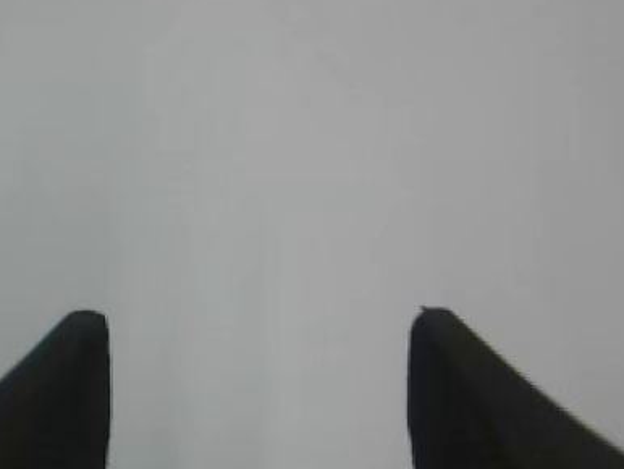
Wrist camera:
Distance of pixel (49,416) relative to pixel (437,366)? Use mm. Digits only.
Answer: 48
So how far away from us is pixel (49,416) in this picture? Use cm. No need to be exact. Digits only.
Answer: 9
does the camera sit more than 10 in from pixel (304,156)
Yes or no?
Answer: Yes.
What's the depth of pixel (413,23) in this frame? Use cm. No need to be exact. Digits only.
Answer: 49
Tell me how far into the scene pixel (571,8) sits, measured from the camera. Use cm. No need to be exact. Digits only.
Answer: 52
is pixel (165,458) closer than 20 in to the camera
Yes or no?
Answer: Yes.
